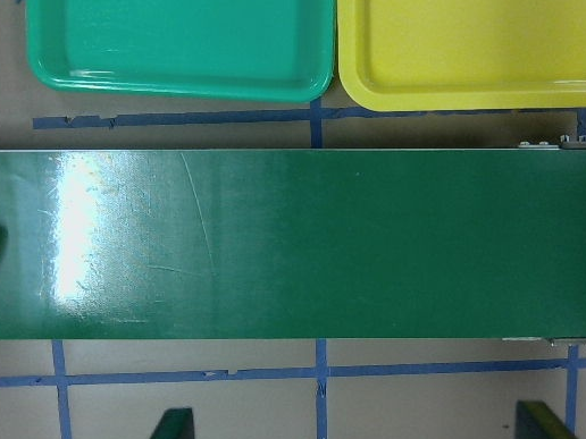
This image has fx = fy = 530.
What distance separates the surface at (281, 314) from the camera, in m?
0.414 m or so.
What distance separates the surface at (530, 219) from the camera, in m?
0.400 m or so.
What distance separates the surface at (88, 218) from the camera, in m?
0.412 m or so.
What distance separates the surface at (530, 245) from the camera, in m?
0.402 m or so.
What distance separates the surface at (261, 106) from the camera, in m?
0.465 m or so.
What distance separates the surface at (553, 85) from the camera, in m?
0.451 m or so.
